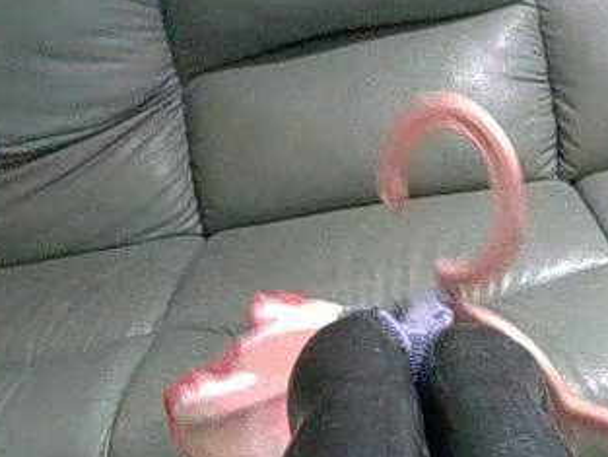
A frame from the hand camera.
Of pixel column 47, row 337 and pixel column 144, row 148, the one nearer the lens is pixel column 47, row 337.
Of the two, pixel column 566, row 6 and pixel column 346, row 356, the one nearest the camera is pixel column 346, row 356.
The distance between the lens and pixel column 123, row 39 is forty-four inches.
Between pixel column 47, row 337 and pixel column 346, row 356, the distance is thirty-five inches.
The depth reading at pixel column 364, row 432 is three inches.
